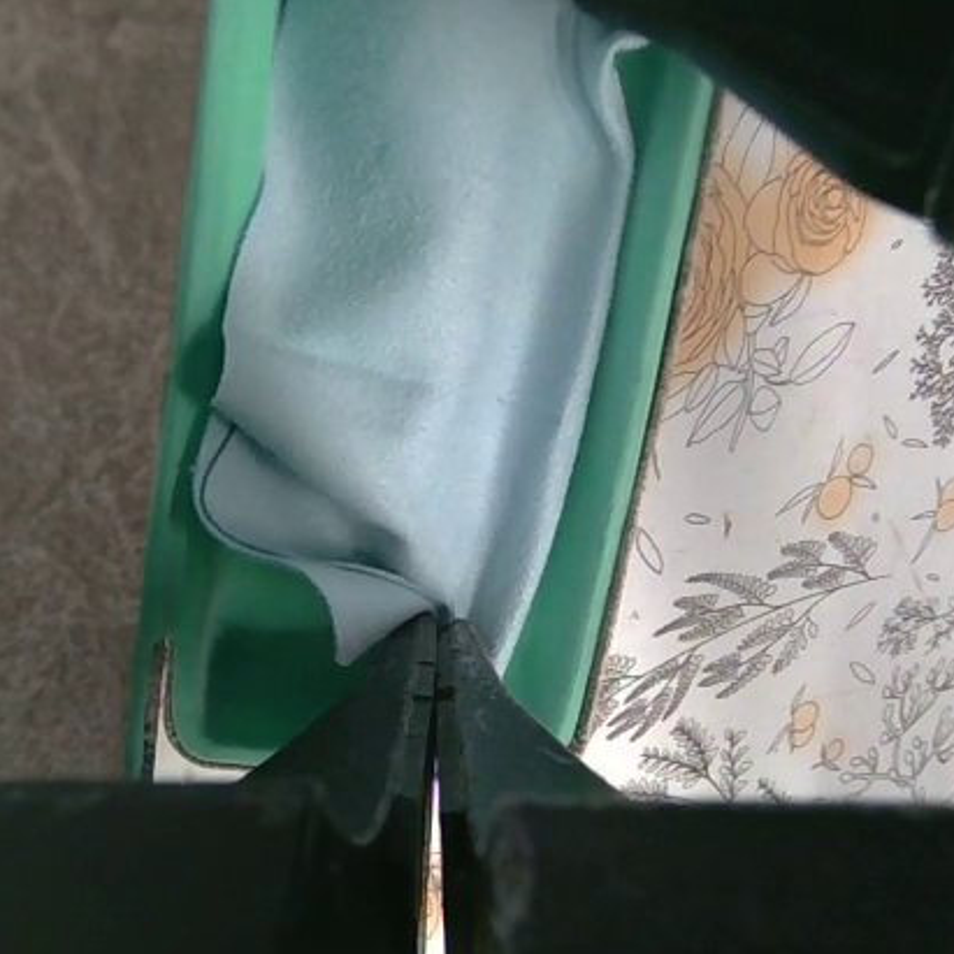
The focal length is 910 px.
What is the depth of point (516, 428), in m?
0.13
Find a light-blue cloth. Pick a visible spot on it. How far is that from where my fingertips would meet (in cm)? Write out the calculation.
Where the fingertips would meet: pixel (432, 639), depth ≈ 14.9 cm
Light-blue cloth: pixel (428, 263), depth ≈ 12.3 cm
Forward = object depth - fingertip depth = 12.3 - 14.9 = -2.6 cm
Right of the fingertips ≈ 0.0 cm
Down from the fingertips ≈ -5.4 cm
Distance = sqrt(forward^2 + right^2 + down^2) = sqrt((-2.6)^2 + 0.0^2 + (-5.4)^2) = 6.0 cm
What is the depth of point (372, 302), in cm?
12.4
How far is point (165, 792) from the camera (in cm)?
3.4
